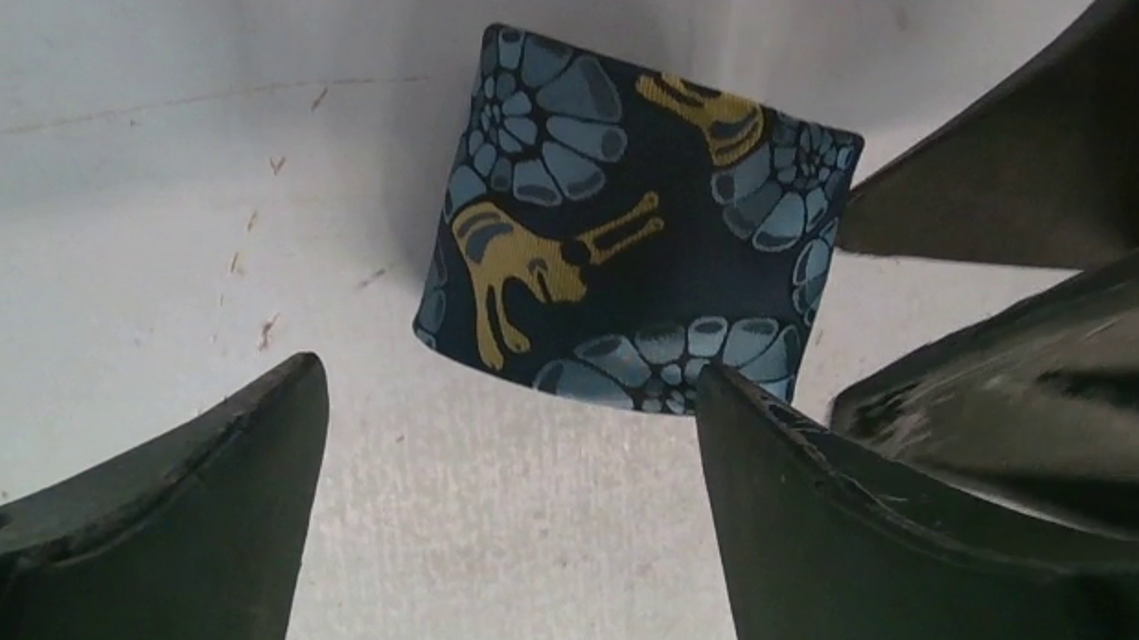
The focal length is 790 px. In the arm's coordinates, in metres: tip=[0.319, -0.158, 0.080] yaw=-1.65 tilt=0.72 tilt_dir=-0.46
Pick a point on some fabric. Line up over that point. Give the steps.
Fabric: pixel (650, 195)
Going straight down, the gripper lands at: (469, 342)
Gap right in the image ≈ 0.033 m
Gap up in the image ≈ 0.033 m
Image right, in the arm's axes = (cos(yaw), sin(yaw)) = (cos(-1.65), sin(-1.65)) = (-0.079, -0.997)
Image up, in the arm's axes = (-sin(yaw), cos(yaw)) = (0.997, -0.079)
Move = gap right * image right + gap up * image up = 0.033 * (-0.079, -0.997) + 0.033 * (0.997, -0.079) = (0.030, -0.036) m
Target = tip + move = (0.319, -0.158) + (0.030, -0.036) = (0.349, -0.194) m
Length of the move = sqrt(0.030^2 + (-0.036)^2) = 0.047 m
Lined up before moving (within 0.02 m)? 0.047 >= 0.02, so no
